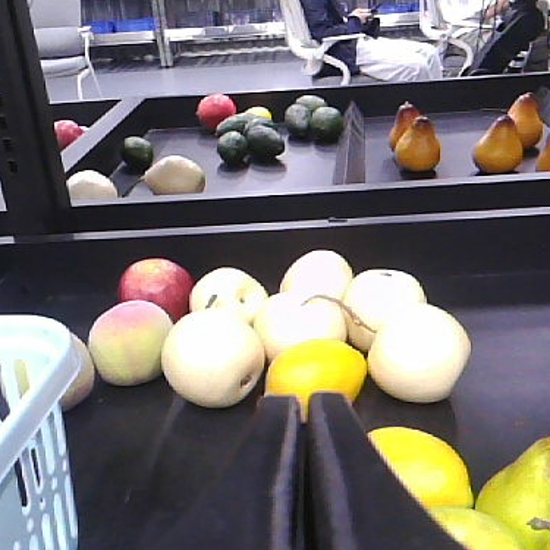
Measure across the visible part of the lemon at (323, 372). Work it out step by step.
Actual size ≈ 8.4 cm
Opposite edges: (266, 394), (362, 358)
Size in pixels = sqrt((362 - 266)^2 + (394 - 358)^2) = 103 px
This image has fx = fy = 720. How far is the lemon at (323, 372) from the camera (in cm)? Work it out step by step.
Distance from the camera = focal length * actual size / size in pixels = 720 * 8.4 / 103 = 58.7 cm
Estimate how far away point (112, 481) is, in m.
0.540
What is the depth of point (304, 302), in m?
0.644
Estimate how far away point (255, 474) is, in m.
0.089
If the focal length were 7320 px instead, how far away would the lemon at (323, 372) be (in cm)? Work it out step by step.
Distance from the camera = focal length * actual size / size in pixels = 7320 * 8.4 / 103 = 597.0 cm
